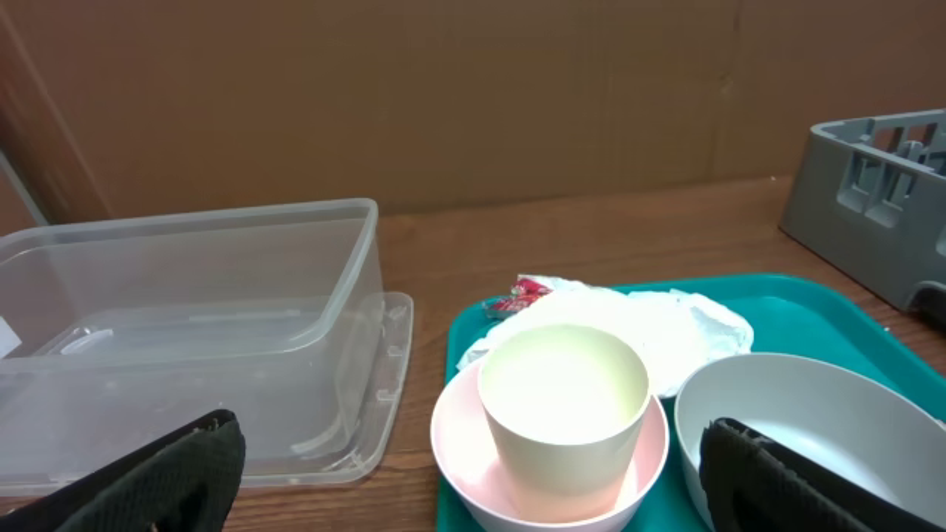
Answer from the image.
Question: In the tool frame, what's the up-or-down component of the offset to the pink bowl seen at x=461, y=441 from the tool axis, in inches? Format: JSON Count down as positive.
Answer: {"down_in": 4.6}

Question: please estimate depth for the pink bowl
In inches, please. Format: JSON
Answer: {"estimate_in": 9.8}

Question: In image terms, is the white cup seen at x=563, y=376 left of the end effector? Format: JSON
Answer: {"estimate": false}

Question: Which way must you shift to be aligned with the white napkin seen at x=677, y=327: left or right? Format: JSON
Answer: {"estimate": "right"}

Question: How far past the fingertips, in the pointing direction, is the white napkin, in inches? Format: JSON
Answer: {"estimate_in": 8.6}

